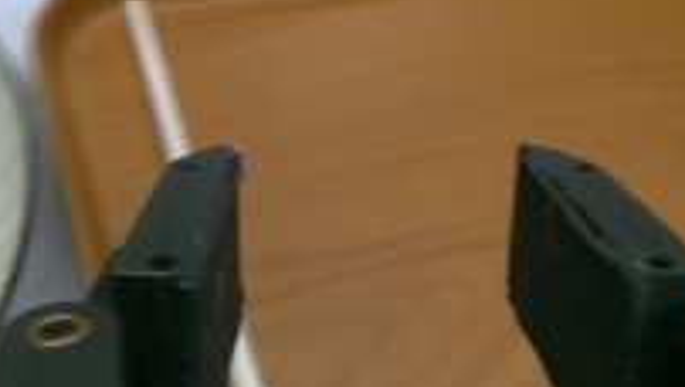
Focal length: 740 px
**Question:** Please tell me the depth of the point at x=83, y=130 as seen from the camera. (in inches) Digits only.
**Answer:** 7.5

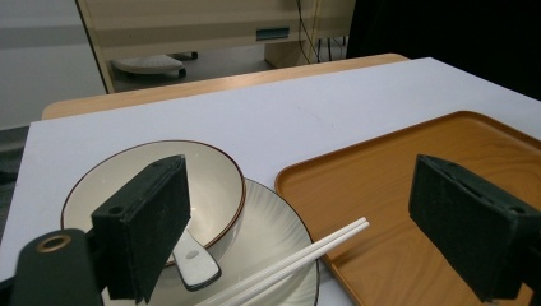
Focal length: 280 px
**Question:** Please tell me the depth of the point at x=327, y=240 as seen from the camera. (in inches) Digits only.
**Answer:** 8.1

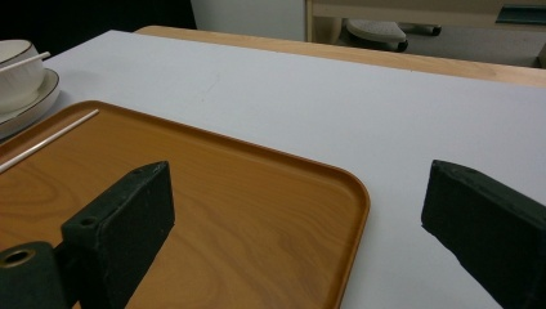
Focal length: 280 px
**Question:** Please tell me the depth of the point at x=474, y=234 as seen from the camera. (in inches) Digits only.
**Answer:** 3.0

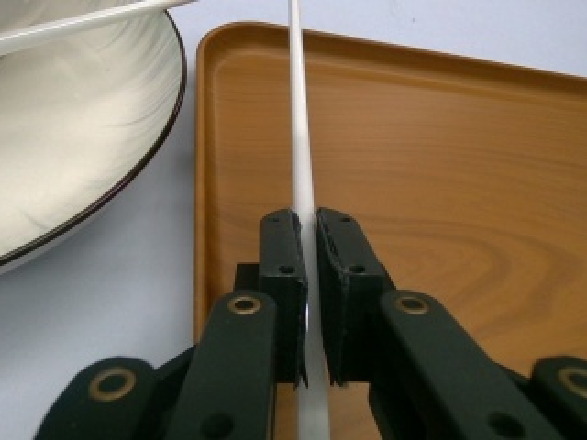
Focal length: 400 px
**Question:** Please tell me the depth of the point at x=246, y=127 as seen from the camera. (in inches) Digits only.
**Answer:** 6.4

